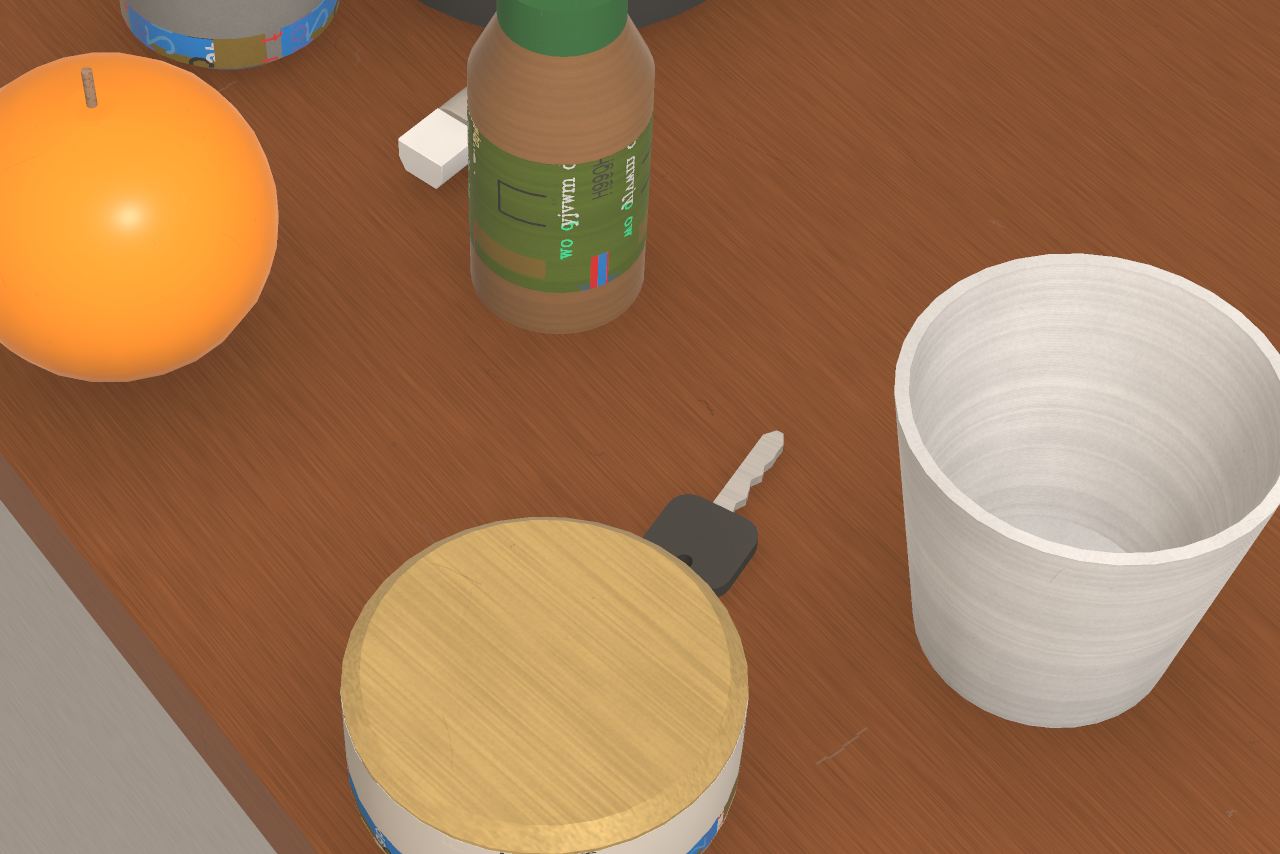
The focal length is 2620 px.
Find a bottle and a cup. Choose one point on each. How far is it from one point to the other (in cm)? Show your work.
Bottle: pixel (559, 162), depth ≈ 60.5 cm
Cup: pixel (1080, 459), depth ≈ 60.0 cm
Difference in the image plane ≈ 13.8 cm
Depth difference = 60.5 − 60.0 = 0.5 cm
Distance = √(difference in the image plane² + depth difference²) = √(13.8² + 0.5²) = 13.8 cm
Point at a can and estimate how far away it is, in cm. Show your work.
Pixel: (544, 697)
Opposite edges: (341, 685), (747, 685)
Size in the image = 747 − 341 = 406 px
Real size ≈ 8.4 cm
Distance from the camera = focal length × real size ÷ size in the image = 2620 × 8.4 ÷ 406 = 54.2 cm
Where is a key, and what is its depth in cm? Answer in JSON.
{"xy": [716, 522], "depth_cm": 60.8}
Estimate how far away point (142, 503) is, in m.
0.610
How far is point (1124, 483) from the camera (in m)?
0.598
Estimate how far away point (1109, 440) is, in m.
0.594
